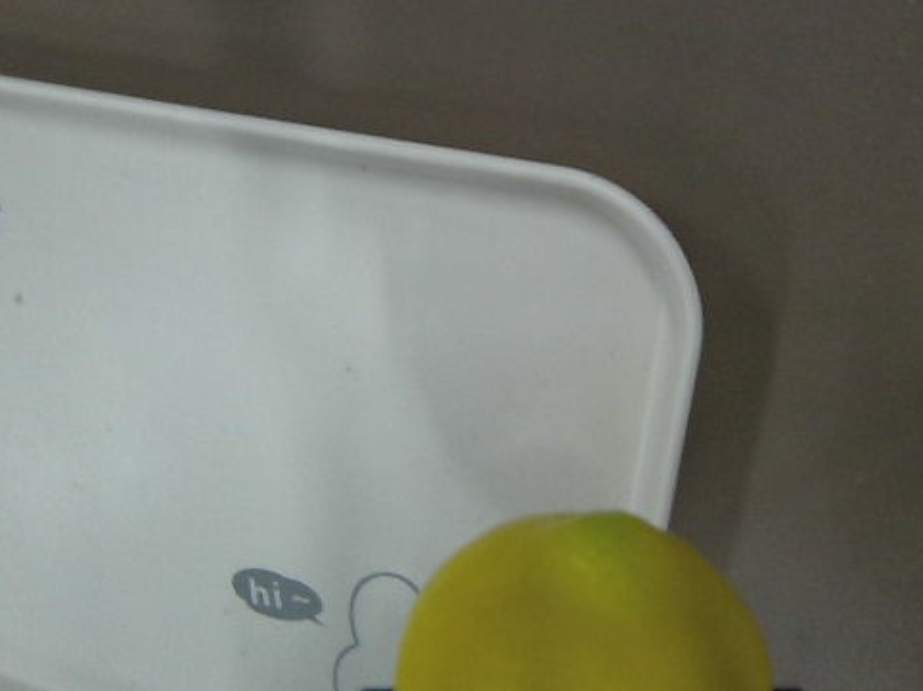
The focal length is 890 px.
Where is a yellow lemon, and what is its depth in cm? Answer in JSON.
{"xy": [573, 607], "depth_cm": 13.3}
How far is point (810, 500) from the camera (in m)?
0.21
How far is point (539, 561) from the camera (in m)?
0.14
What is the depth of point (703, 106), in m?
0.19
